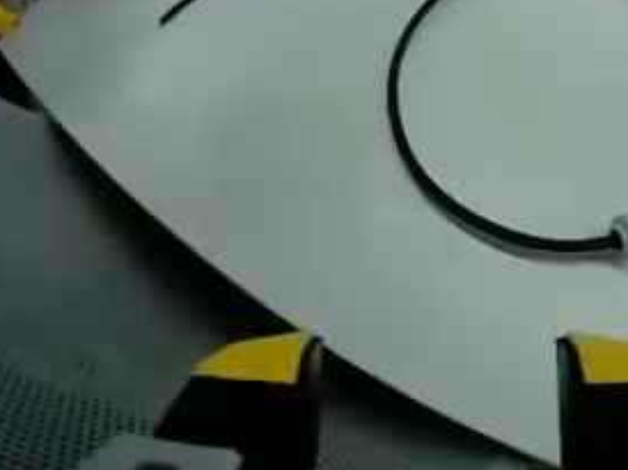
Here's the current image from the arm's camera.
| the spot at (477, 141) vs the spot at (477, 345) farther | The spot at (477, 141). |
| the spot at (95, 212) camera depth | 13 inches. |
| deeper object, the spot at (248, 106) vs the spot at (193, 354) | The spot at (248, 106). |
| range to the spot at (205, 228) | 11 inches. |
| sensor-to-spot at (448, 367) distance | 8 inches. |
| est. distance the spot at (95, 212) to the spot at (477, 141) | 10 inches. |
